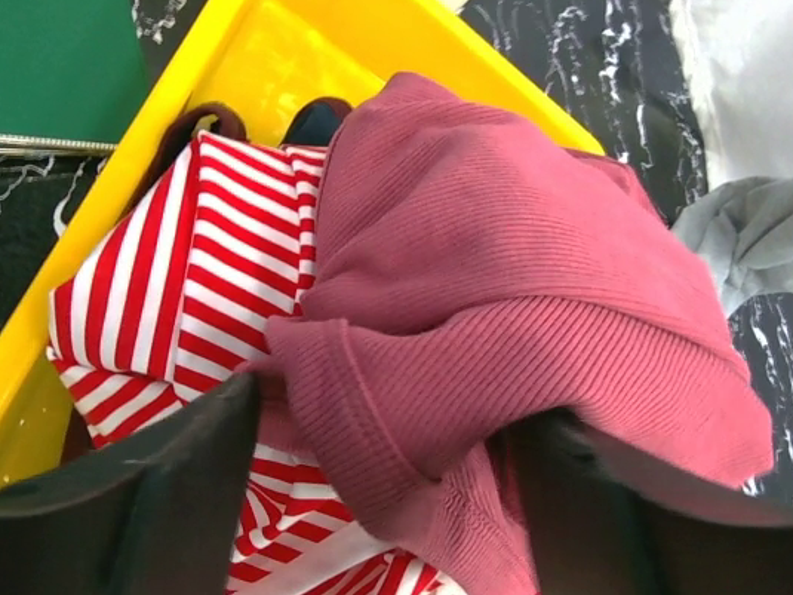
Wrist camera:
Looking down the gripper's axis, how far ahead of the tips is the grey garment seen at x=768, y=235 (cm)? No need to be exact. 26
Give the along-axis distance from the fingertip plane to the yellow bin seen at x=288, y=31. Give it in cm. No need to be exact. 26
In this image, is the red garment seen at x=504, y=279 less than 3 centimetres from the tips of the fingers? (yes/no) No
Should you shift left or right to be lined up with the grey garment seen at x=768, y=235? right
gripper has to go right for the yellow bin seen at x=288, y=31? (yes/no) No
